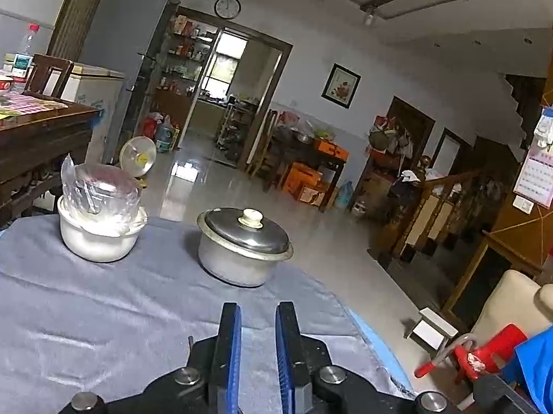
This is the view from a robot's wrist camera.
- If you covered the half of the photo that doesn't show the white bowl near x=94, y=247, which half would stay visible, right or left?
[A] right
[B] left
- B
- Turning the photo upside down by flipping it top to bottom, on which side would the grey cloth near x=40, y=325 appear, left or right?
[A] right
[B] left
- B
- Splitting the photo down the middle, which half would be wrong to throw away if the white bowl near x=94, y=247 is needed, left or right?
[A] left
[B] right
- A
